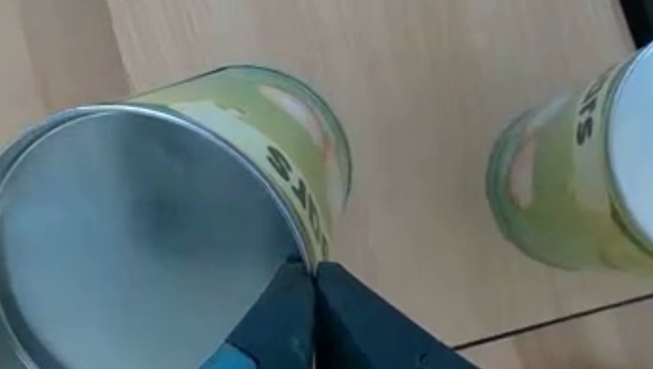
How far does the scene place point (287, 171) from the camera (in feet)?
0.38

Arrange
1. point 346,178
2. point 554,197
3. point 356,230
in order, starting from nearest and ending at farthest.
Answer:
point 554,197 → point 346,178 → point 356,230

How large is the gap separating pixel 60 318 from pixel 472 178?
0.590ft

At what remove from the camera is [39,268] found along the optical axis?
11.7 centimetres

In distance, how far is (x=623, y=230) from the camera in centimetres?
16.4

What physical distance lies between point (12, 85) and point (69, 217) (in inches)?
8.36

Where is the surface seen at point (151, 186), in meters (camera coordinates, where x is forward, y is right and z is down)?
(0.118, -0.034, 0.000)

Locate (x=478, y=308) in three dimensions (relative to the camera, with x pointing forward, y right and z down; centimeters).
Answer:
(25.3, 5.9, 4.9)

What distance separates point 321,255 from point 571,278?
171mm

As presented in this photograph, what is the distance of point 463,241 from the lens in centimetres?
25.5

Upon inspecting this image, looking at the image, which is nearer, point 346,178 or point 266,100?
point 266,100

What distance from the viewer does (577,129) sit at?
178 millimetres

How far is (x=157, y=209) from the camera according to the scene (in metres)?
0.12

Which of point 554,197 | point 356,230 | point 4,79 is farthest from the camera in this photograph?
point 4,79

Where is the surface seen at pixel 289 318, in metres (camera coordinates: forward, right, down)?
(0.081, -0.005, 0.018)

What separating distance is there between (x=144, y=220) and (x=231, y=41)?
0.15 metres

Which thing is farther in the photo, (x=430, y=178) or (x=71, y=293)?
(x=430, y=178)

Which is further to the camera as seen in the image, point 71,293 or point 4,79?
point 4,79

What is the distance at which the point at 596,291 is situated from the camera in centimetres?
25.5

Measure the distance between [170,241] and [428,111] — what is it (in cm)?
16.0

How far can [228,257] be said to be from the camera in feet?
0.40

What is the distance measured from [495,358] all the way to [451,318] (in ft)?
0.19

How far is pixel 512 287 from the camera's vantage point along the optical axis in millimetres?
254
